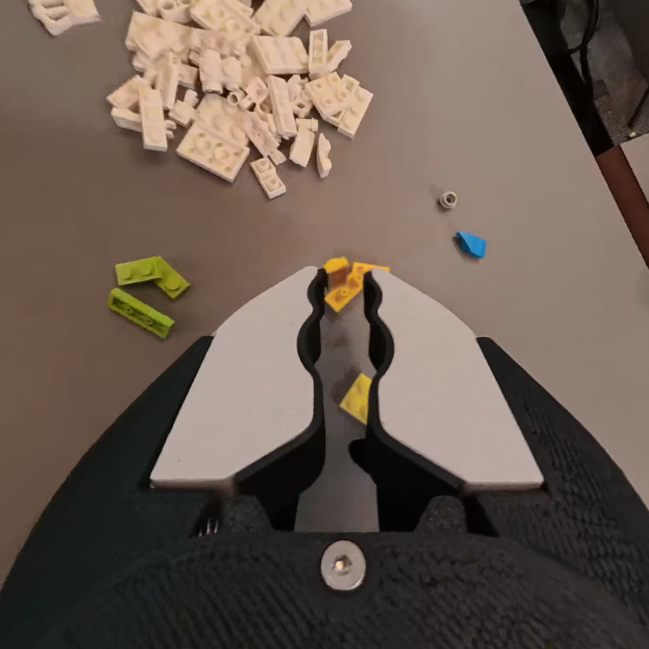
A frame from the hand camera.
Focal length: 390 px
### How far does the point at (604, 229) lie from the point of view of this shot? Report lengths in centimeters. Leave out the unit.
19.1

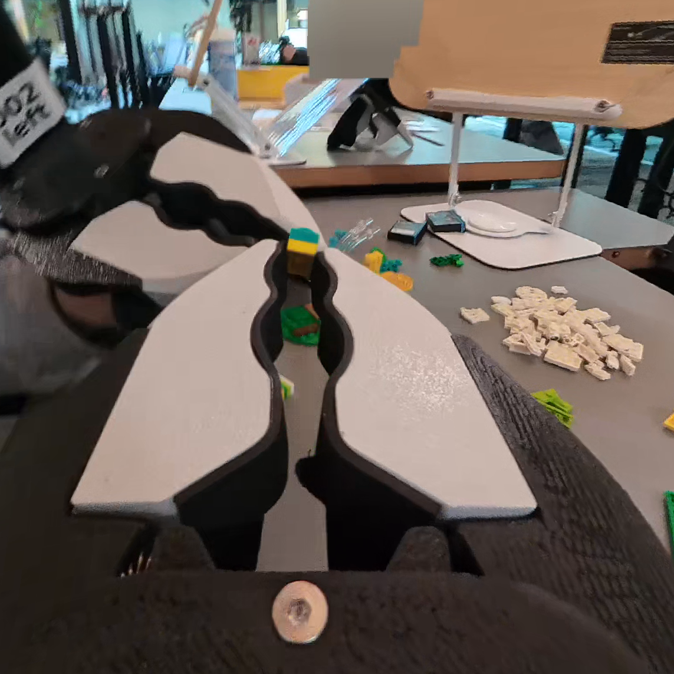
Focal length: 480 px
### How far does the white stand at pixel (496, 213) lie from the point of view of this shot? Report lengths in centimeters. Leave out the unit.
67.6

